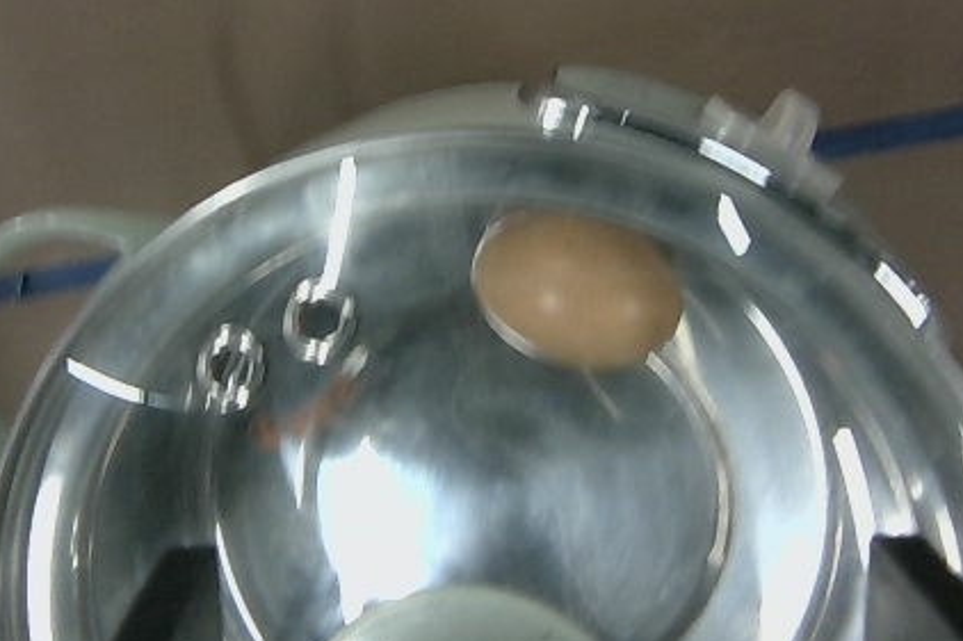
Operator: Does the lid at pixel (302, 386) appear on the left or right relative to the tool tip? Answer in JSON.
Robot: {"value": "left"}
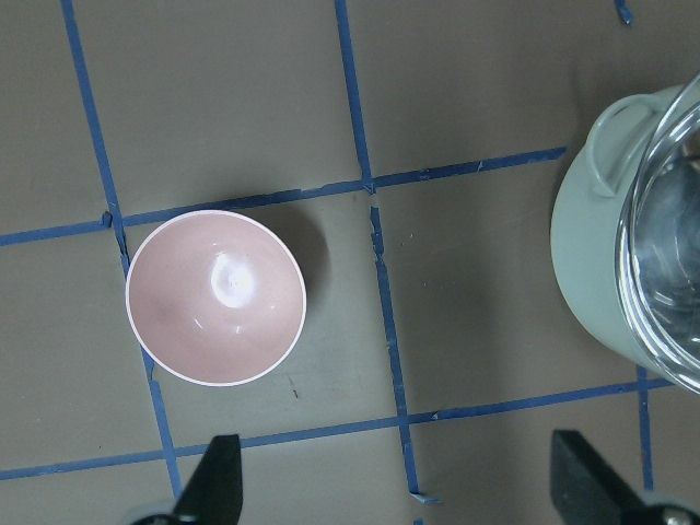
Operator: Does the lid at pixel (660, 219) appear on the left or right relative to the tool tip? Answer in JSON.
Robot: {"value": "right"}
